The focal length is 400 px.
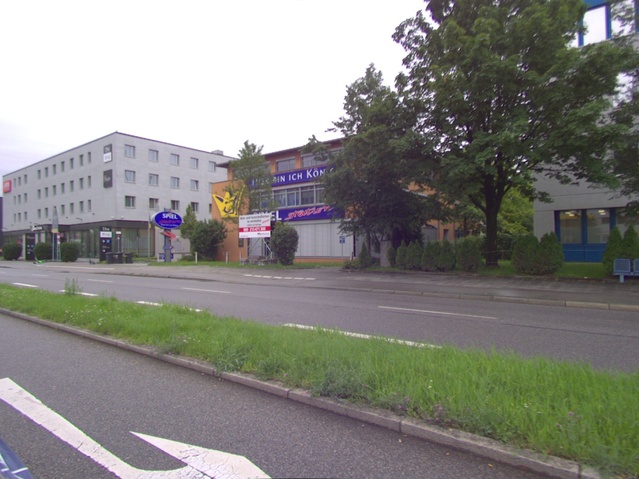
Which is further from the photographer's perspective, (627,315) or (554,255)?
(554,255)

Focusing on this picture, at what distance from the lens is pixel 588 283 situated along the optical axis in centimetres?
1425

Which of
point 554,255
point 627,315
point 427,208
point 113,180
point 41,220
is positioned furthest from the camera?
point 41,220

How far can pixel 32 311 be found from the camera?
8302mm

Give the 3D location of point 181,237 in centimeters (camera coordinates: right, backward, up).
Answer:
(-1921, -5473, 23)

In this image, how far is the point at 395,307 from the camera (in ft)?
35.7

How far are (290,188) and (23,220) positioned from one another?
194 feet

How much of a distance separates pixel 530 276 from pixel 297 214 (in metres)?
20.7

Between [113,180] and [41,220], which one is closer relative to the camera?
[113,180]

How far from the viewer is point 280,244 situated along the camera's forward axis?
24698 millimetres

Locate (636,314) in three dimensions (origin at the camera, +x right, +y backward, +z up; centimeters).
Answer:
(734, -955, -169)

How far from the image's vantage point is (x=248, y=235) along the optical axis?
26.7m

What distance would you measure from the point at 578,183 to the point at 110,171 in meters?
48.0

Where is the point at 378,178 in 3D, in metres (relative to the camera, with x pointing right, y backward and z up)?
(3.03, -20.81, 3.10)

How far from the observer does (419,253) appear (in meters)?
18.8

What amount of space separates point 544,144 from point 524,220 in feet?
94.8

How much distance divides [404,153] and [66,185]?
57.3 meters

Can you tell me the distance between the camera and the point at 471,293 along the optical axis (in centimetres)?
1296

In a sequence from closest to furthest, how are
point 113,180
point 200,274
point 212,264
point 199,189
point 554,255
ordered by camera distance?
point 554,255 < point 200,274 < point 212,264 < point 113,180 < point 199,189

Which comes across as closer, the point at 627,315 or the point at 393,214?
the point at 627,315

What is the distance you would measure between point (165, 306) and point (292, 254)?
14.5 metres

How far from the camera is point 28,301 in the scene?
369 inches

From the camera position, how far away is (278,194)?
35572mm
